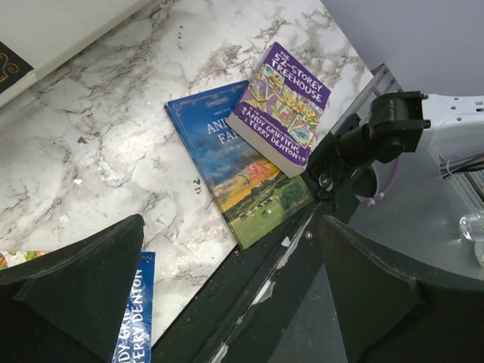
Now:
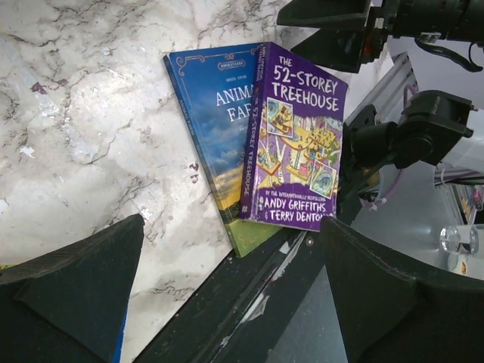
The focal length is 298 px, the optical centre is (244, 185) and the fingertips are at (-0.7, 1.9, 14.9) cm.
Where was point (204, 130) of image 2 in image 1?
[200, 153]
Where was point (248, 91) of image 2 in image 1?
[233, 119]
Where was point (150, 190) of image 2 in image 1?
[164, 202]
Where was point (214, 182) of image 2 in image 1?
[213, 191]
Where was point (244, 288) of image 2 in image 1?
[252, 276]
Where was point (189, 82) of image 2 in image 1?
[184, 120]
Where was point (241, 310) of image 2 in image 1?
[252, 294]
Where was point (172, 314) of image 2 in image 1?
[192, 297]
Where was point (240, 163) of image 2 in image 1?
[234, 175]
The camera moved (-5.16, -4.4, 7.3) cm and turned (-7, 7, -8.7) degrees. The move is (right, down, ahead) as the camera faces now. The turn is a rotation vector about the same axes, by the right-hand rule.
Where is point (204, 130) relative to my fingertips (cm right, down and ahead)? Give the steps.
In image 1: (200, 153)
Lens distortion: small
With the camera's turn undone = (200, 153) rotated by (7, -7, 8.7) degrees = (169, 105)
Disparity in x = 169 - 204 = -35 px
Pixels from centre = 169 - 244 = -75 px
Depth = (focal length × move right - pixels from centre × move ahead) / disparity = (298 × (-5.16) - (-75) × 7.3) / (-35) = (-1537.68 - (-547.5)) / (-35) = -990.18 / (-35) = 28.3 cm
Right of the camera = (x - centre x) × depth / focal length = (204 - 244) × 28.3 / 298 = -3.8 cm
Down from the camera = (y - centre y) × depth / focal length = (130 - 185) × 28.3 / 298 = -5.2 cm
Offset = (right, down, depth) - fingertips = (-3.8, -5.2, 28.3) - (-0.7, 1.9, 14.9) = (-3.1, -7.1, 13.4) cm
Would the fingertips close on that exact spot? no
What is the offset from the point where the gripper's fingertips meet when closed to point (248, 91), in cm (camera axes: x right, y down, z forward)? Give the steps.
In image 1: (233, 119)
Lens distortion: small
With the camera's turn undone = (233, 119) rotated by (7, -7, 8.7) degrees = (209, 75)
Disparity in x = 209 - 248 = -39 px
Pixels from centre = 209 - 244 = -35 px
Depth = (focal length × move right - pixels from centre × move ahead) / disparity = (298 × (-5.16) - (-35) × 7.3) / (-39) = (-1537.68 - (-255.5)) / (-39) = -1282.18 / (-39) = 32.9 cm
Right of the camera = (x - centre x) × depth / focal length = (248 - 244) × 32.9 / 298 = 0.4 cm
Down from the camera = (y - centre y) × depth / focal length = (91 - 185) × 32.9 / 298 = -10.4 cm
Offset = (right, down, depth) - fingertips = (0.4, -10.4, 32.9) - (-0.7, 1.9, 14.9) = (1.1, -12.3, 18.0) cm
Would the fingertips close on that exact spot? no
